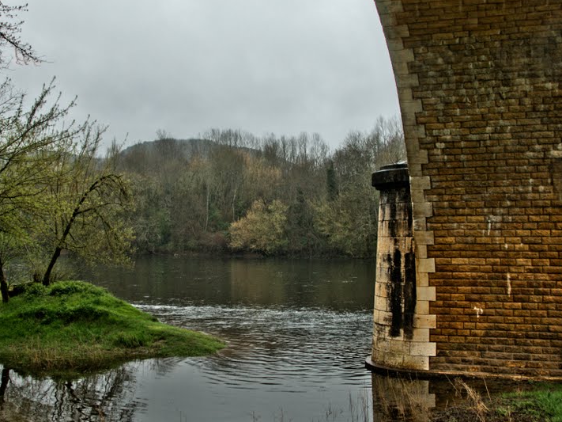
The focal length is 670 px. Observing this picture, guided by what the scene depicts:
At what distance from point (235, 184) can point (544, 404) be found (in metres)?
55.1

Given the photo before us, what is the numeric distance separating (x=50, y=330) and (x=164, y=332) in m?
2.29

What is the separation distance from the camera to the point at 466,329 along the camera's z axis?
9337 millimetres

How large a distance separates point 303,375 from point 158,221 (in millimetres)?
46048

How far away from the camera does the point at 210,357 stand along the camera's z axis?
13.2 metres

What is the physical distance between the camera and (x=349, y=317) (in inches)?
744

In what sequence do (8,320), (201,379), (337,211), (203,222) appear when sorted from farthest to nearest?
(203,222) → (337,211) → (8,320) → (201,379)

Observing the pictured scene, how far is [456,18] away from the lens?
7673 millimetres

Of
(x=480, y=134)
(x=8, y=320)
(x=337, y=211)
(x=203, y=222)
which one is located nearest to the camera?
(x=480, y=134)

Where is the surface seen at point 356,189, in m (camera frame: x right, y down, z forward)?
(5.64, -1.58, 49.36)

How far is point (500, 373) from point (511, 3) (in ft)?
16.0

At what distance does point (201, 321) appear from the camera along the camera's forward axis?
18.1m

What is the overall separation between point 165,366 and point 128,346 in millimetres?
1377

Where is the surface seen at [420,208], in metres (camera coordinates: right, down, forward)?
(1.96, -0.03, 9.33)

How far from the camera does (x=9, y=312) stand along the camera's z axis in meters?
14.5

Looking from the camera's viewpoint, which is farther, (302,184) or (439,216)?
(302,184)

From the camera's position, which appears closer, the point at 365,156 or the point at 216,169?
the point at 365,156

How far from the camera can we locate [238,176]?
6265 centimetres

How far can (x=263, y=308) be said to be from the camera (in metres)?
21.4

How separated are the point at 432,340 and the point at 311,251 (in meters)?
43.3

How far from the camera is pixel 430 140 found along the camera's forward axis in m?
8.86

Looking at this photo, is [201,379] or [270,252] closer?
[201,379]

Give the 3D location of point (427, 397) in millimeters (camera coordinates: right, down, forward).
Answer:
(1992, 2529, 9029)
